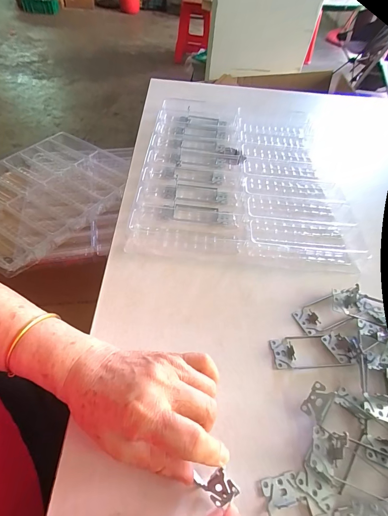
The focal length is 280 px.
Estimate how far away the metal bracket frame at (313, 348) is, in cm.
31.1
